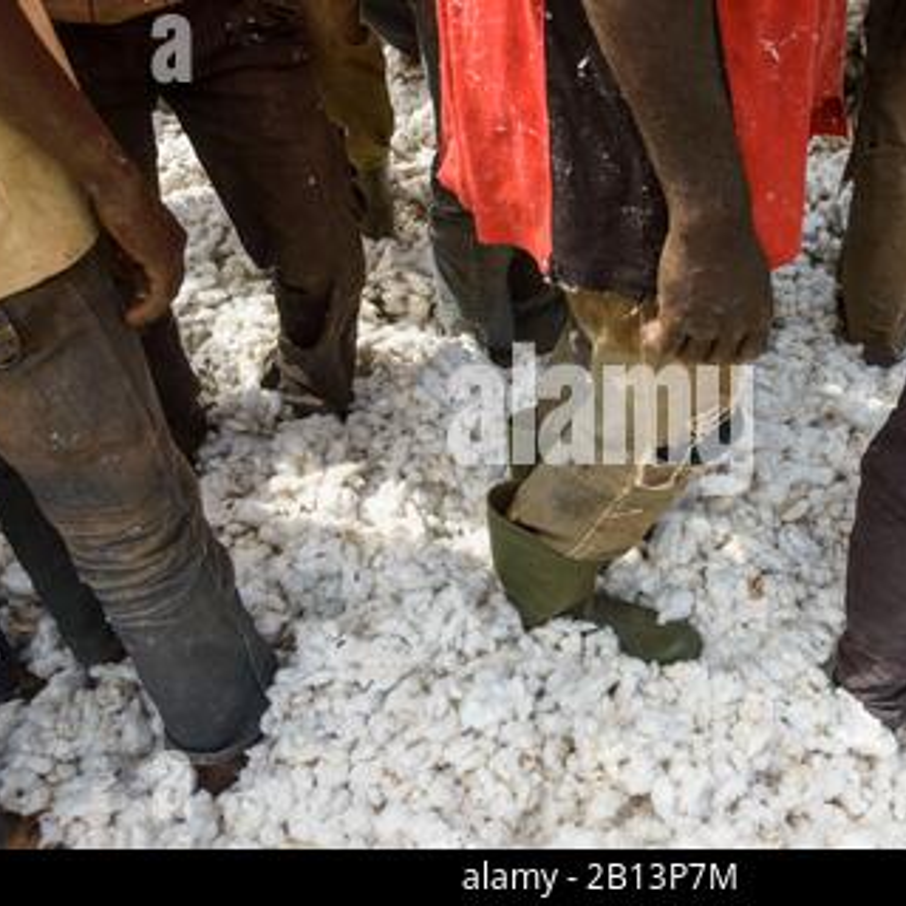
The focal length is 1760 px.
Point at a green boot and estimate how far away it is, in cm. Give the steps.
Location: (576, 590)
Endpoints: (491, 536), (695, 658)
Span in pixels = sqrt((695 - 491)**2 + (658 - 536)**2) = 238 px
True span ~ 32.5 cm
Distance = focal length * true span / span in pixels = 1760 * 32.5 / 238 = 240.3 cm
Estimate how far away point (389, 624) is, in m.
2.476
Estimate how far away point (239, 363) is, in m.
2.871
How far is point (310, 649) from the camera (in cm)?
243.8
